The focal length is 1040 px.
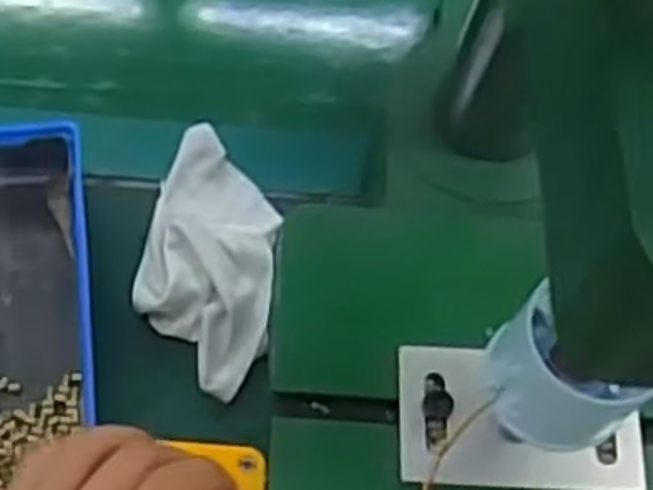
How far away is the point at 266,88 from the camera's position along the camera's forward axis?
616 mm

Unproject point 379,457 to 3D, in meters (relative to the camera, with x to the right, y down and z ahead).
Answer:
(0.022, 0.094, 0.456)

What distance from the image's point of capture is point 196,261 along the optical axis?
522 millimetres

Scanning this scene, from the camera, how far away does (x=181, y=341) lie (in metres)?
0.520

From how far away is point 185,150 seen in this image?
0.573 m

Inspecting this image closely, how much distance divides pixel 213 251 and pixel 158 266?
1.14 inches

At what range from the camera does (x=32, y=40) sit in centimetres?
61.7

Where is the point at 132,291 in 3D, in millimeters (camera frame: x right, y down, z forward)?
(-100, 24, 522)

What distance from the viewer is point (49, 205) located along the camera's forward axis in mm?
535

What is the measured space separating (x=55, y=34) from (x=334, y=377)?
0.295m

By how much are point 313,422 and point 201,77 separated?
24.4cm

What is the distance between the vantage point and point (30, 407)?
49.2 centimetres

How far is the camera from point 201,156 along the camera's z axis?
570 millimetres

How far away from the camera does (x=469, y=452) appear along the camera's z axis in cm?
45.0

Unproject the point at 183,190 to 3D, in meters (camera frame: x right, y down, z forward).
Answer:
(-0.078, -0.029, 0.561)
